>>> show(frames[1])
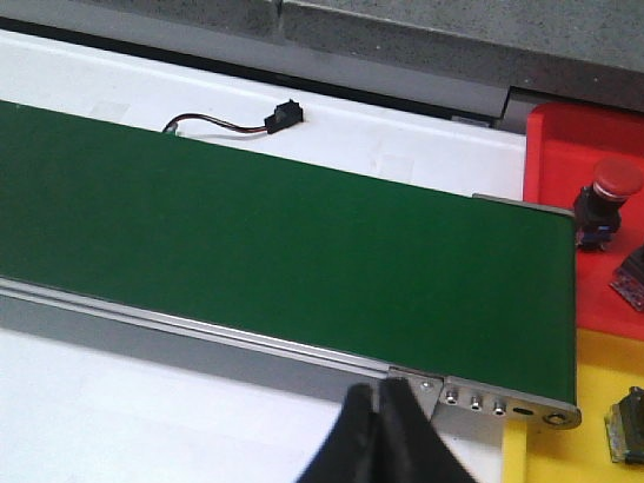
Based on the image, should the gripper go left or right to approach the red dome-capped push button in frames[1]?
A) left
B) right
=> B) right
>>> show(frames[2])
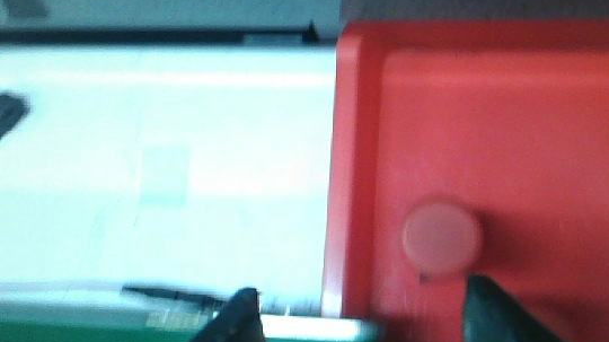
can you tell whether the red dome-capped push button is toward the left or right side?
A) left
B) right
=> B) right
